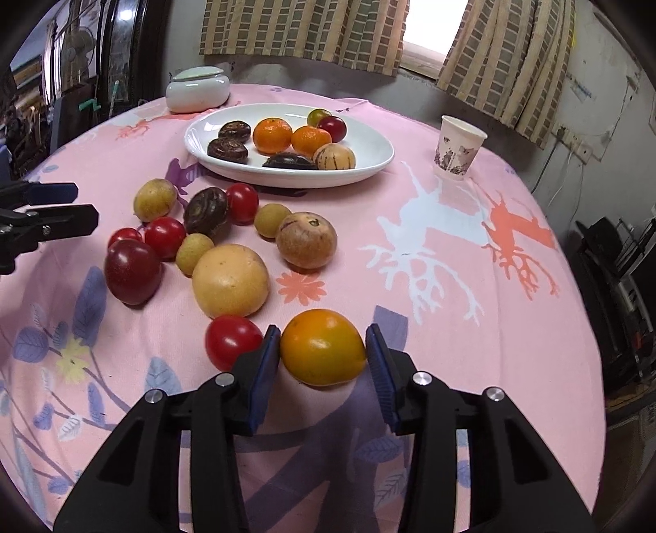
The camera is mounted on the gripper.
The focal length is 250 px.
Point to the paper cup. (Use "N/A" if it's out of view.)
[459, 147]
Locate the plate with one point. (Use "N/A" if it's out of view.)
[377, 151]
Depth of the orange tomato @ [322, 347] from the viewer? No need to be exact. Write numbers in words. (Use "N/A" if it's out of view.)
one hundred six millimetres
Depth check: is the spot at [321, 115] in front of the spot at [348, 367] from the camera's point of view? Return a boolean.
false
